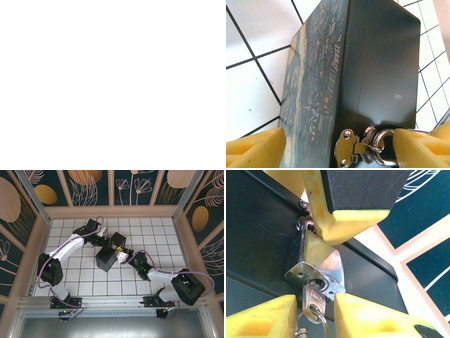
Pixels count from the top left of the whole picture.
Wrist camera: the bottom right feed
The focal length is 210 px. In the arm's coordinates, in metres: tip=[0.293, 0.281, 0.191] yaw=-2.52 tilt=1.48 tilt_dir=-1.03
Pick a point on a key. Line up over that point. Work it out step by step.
Key: at (310, 297)
Where the gripper would land: (313, 305)
Offset right in the image ≈ -0.001 m
Offset up in the image ≈ 0.003 m
Image right, in the arm's axes = (cos(yaw), sin(yaw)) = (cos(-2.52), sin(-2.52)) = (-0.813, -0.582)
Image up, in the arm's axes = (-sin(yaw), cos(yaw)) = (0.582, -0.813)
Move = offset right × image right + offset up × image up = -0.001 × (-0.813, -0.582) + 0.003 × (0.582, -0.813) = (0.003, -0.002) m
Goal = tip + move = (0.293, 0.281) + (0.003, -0.002) = (0.296, 0.279) m
Length of the move = √(0.003² + (-0.002)²) = 0.004 m
Lined up before the move (within 0.02 m)? 0.004 < 0.02, so yes
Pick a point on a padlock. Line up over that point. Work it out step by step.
Padlock: at (320, 260)
Where the gripper would land: (313, 305)
Offset right in the image ≈ -0.003 m
Offset up in the image ≈ 0.020 m
Image right, in the arm's axes = (cos(yaw), sin(yaw)) = (cos(-2.52), sin(-2.52)) = (-0.813, -0.582)
Image up, in the arm's axes = (-sin(yaw), cos(yaw)) = (0.582, -0.813)
Move = offset right × image right + offset up × image up = -0.003 × (-0.813, -0.582) + 0.020 × (0.582, -0.813) = (0.014, -0.015) m
Goal = tip + move = (0.293, 0.281) + (0.014, -0.015) = (0.307, 0.266) m
Length of the move = √(0.014² + (-0.015)²) = 0.021 m
Lined up before the move (within 0.02 m)? 0.021 ≥ 0.02, so no
